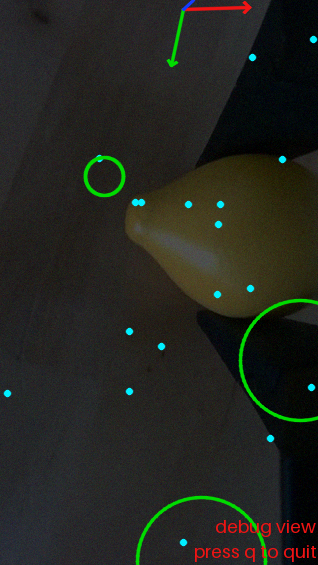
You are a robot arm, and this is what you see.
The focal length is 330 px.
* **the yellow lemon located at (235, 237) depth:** 3.0 inches.
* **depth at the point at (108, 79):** 3.7 inches.
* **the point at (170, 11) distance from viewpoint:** 3.9 inches.
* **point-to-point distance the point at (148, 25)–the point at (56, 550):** 6.1 inches.
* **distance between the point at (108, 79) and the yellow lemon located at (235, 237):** 2.4 inches.
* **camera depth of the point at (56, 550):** 3.7 inches.
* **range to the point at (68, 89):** 3.5 inches.
